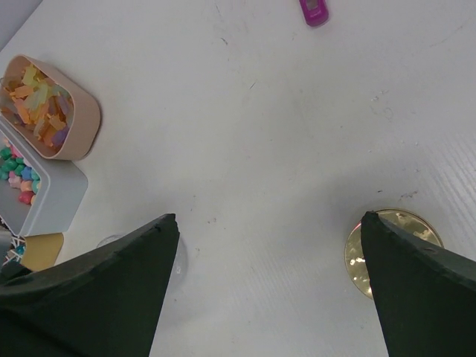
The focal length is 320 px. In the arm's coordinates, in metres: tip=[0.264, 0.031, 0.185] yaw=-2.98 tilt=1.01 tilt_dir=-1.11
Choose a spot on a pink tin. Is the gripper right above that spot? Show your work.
Pink tin: pixel (85, 126)
Going straight down, the gripper lands at: (346, 210)
Offset right in the image ≈ -0.343 m
Offset up in the image ≈ 0.110 m
Image right, in the arm's axes = (cos(yaw), sin(yaw)) = (cos(-2.98), sin(-2.98)) = (-0.987, -0.161)
Image up, in the arm's axes = (-sin(yaw), cos(yaw)) = (0.161, -0.987)
Move = offset right × image right + offset up × image up = -0.343 × (-0.987, -0.161) + 0.110 × (0.161, -0.987) = (0.356, -0.053) m
Target = tip + move = (0.264, 0.031) + (0.356, -0.053) = (0.620, -0.022) m
Length of the move = √(0.356² + (-0.053)²) = 0.360 m
Lined up (within 0.02 m)? 0.360 ≥ 0.02, so no
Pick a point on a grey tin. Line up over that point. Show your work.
Grey tin: pixel (56, 201)
Going straight down, the gripper lands at: (346, 210)
Offset right in the image ≈ -0.387 m
Offset up in the image ≈ 0.009 m
Image right, in the arm's axes = (cos(yaw), sin(yaw)) = (cos(-2.98), sin(-2.98)) = (-0.987, -0.161)
Image up, in the arm's axes = (-sin(yaw), cos(yaw)) = (0.161, -0.987)
Move = offset right × image right + offset up × image up = -0.387 × (-0.987, -0.161) + 0.009 × (0.161, -0.987) = (0.383, 0.053) m
Target = tip + move = (0.264, 0.031) + (0.383, 0.053) = (0.647, 0.084) m
Length of the move = √(0.383² + 0.053²) = 0.387 m
Lined up before moving (within 0.02 m)? 0.387 ≥ 0.02, so no
